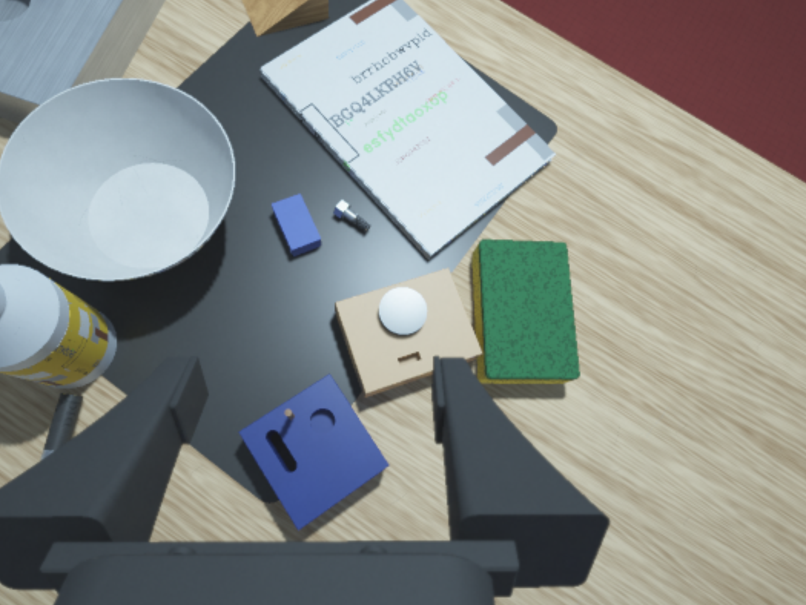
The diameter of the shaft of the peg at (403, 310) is 3.5 cm.
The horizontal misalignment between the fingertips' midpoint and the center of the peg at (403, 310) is 9.6 cm.
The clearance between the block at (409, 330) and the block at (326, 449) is 1.4 cm.
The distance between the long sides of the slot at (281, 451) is 0.9 cm.
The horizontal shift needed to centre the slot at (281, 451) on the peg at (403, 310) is 12.6 cm.
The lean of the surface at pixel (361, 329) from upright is 90 deg.
